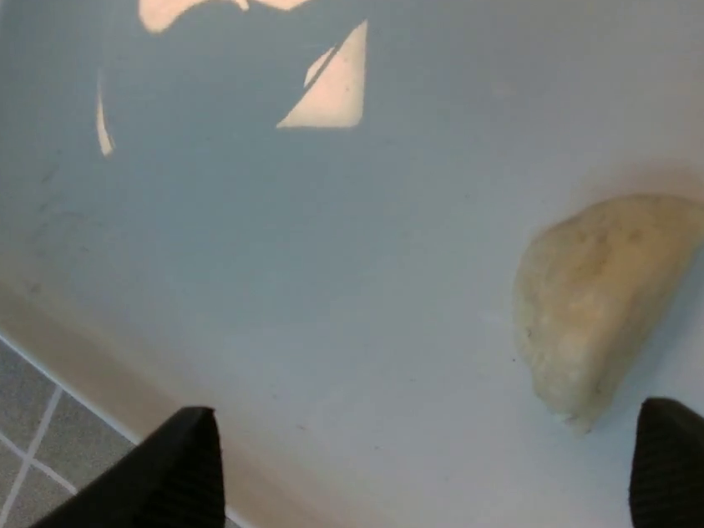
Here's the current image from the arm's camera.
Is the surface at 341,17 more in the foreground than the surface at 674,159?
A. Yes B. No
B
The cream dumpling near 605,298 further away than the surface at 143,246?
A. No B. Yes
A
Straight-line distance, the surface at 173,363 to the cream dumpling near 605,298?
A. 13.0 cm B. 25.5 cm
A
Give the depth of the surface at 272,186 relative to the camera.
A. 11.2 cm B. 21.2 cm C. 5.9 cm
B
what's the real distance the surface at 341,17 to the surface at 272,186
A. 7.2 cm B. 4.9 cm
B
Give the depth of the surface at 173,363 relative to the camera.
A. 15.6 cm B. 10.6 cm C. 23.1 cm
C
